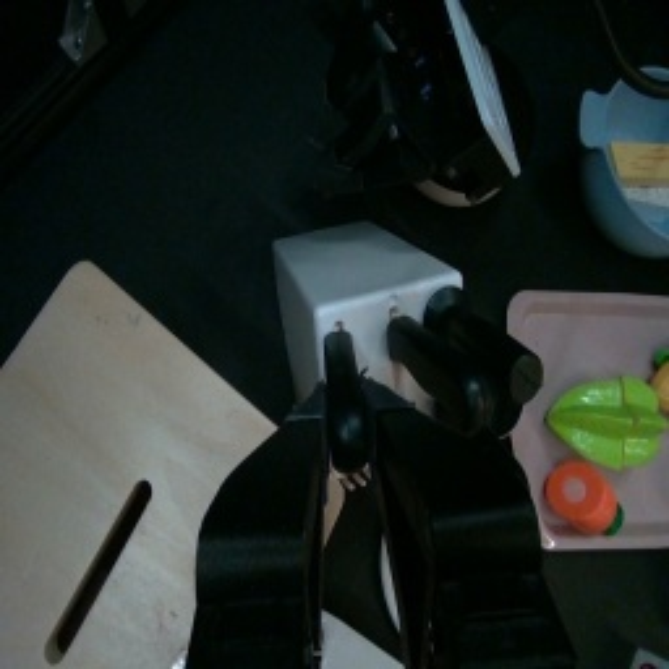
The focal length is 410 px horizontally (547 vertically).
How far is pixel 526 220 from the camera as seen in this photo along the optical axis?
0.335 m

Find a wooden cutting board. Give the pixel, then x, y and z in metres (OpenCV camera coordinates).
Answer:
(108,458), at (-0.091, 0.036, 0.162)

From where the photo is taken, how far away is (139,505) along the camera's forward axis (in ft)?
0.563

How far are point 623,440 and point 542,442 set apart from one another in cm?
5.0

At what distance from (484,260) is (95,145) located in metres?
0.302

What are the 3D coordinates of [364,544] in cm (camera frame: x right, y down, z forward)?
(1.9, 10.5, 27.6)

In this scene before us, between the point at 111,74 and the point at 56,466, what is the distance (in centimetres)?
25.0

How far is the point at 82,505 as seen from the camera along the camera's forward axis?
15.9 cm

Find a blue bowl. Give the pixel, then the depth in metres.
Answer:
[610,197], 0.303 metres

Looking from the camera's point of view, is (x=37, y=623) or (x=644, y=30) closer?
(x=37, y=623)

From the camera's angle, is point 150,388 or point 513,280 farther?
point 513,280

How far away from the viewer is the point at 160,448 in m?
0.166

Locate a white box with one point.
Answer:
(361,283)

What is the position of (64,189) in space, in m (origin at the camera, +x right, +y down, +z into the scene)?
(-0.195, -0.080, 0.291)

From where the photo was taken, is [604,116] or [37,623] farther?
[604,116]

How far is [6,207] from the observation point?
11.20 inches

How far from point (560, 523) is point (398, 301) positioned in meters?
0.213

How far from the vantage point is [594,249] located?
33.9cm

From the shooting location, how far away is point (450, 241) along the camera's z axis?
0.323m

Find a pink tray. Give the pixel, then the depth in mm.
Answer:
(589, 327), 323 mm

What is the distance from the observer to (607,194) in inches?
11.94

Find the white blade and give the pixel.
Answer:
(476, 92)
